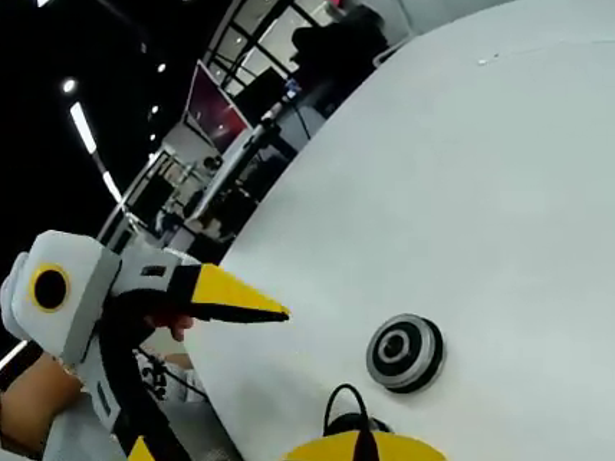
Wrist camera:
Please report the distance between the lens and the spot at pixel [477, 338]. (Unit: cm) 13.3 centimeters
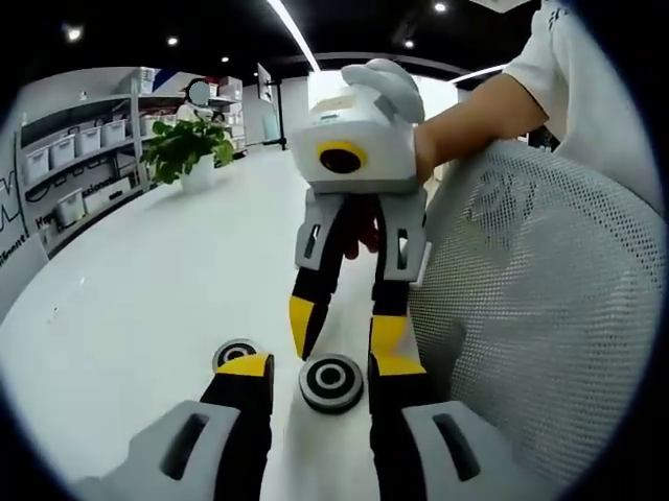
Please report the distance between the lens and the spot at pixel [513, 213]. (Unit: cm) 13.8 centimeters
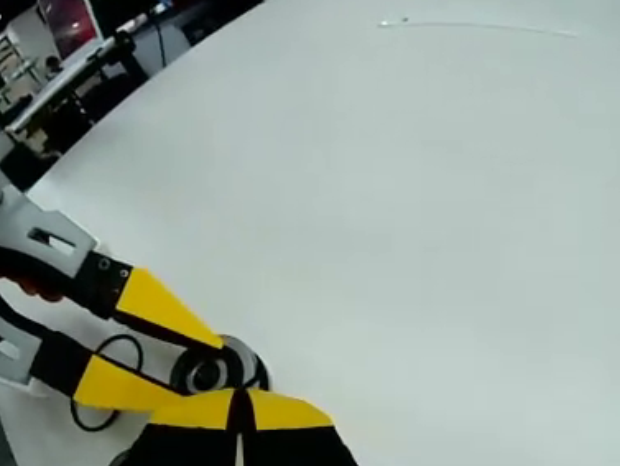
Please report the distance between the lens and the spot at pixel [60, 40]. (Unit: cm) 58.1 centimeters
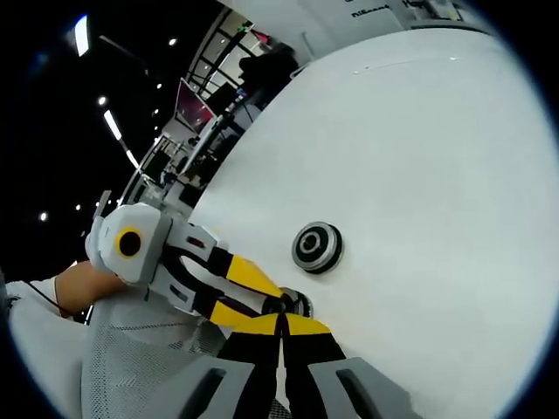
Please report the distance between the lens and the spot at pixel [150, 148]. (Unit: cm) 332.1 centimeters
